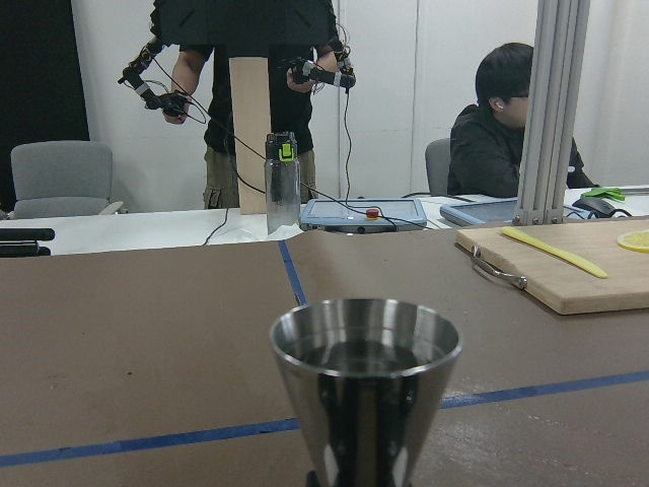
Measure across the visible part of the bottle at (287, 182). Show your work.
Actual size ≈ 6.5 cm
Endpoints: (266, 183), (299, 182)
Size in pixels = √((299 − 266)² + (183 − 182)²) = 33 px
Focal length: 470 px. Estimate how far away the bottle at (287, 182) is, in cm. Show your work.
Distance from the camera = focal length × actual size / size in pixels = 470 × 6.5 / 33 = 92.6 cm
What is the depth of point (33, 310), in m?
0.467
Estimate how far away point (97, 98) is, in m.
2.298
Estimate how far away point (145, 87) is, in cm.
124.4
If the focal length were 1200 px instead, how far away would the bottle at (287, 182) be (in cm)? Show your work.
Distance from the camera = focal length × actual size / size in pixels = 1200 × 6.5 / 33 = 236.4 cm
